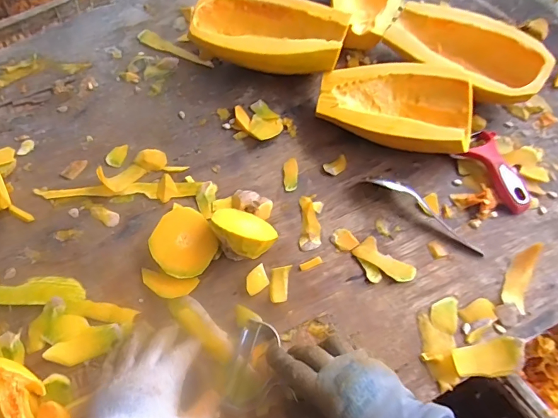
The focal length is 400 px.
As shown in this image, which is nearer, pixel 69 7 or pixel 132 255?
pixel 132 255

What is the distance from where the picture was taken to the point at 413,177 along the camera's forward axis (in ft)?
1.827

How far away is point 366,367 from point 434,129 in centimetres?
30.4

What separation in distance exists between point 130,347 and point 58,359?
0.087m

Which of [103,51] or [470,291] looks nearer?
[470,291]

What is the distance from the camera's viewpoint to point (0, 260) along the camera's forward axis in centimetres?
44.2

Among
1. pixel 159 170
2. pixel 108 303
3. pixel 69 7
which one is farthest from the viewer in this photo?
pixel 69 7

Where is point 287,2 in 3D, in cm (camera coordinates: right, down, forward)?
(0.9, -29.5, 60.5)

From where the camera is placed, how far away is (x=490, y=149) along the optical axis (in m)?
0.556

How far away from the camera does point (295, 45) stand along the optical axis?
0.560 meters

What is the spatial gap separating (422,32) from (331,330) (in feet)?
1.554

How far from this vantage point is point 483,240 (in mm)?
518

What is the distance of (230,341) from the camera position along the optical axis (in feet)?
1.382

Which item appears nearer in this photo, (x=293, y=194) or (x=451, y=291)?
(x=451, y=291)

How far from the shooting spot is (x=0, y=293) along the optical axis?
1.382ft

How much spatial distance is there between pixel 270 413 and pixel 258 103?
0.410 meters

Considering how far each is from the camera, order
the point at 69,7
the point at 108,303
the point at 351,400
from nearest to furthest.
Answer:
the point at 351,400
the point at 108,303
the point at 69,7

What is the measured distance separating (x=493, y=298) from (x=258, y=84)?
42.4 cm

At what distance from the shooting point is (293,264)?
47.6 centimetres

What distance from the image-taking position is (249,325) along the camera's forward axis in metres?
0.427

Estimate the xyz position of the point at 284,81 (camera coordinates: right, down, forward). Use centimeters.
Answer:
(0.5, -19.0, 62.2)

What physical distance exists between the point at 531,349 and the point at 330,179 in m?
0.363

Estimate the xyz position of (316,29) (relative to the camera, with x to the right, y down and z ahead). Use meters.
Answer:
(0.050, -0.258, 0.608)
